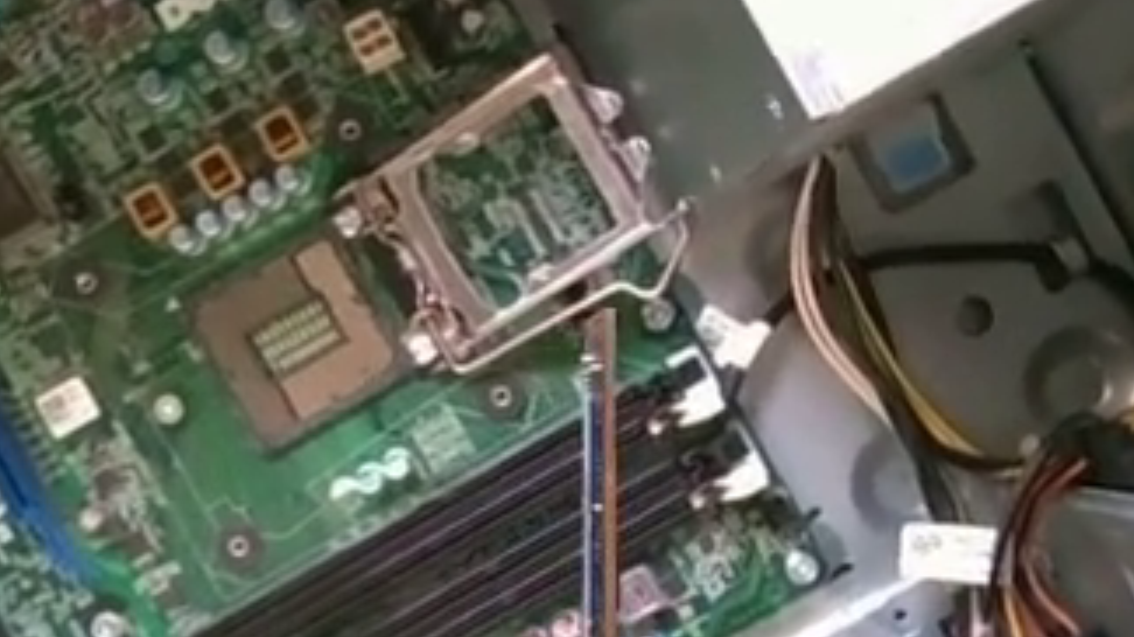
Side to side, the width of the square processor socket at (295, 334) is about 1.6 inches.
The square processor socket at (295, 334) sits 13.4 inches from the camera.
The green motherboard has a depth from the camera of 13.5 inches.
